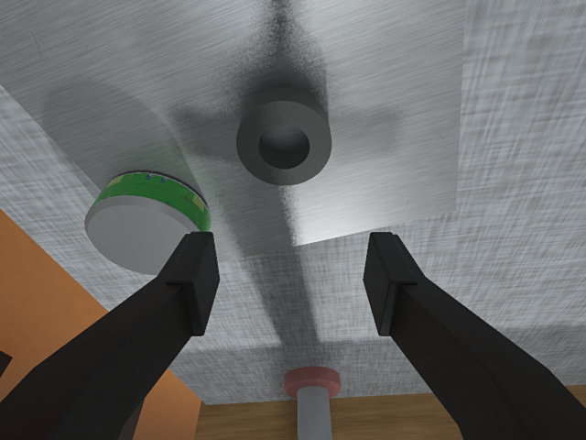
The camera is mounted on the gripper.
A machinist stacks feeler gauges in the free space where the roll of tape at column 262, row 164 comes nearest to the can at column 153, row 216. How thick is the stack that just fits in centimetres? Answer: 5.4
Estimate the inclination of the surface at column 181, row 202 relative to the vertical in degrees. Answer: 0
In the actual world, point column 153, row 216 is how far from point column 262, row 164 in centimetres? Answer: 8.3
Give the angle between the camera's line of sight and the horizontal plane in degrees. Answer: 46
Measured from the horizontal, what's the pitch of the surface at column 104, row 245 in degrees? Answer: 0
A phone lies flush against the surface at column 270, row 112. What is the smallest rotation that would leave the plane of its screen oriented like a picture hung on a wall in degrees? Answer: 90
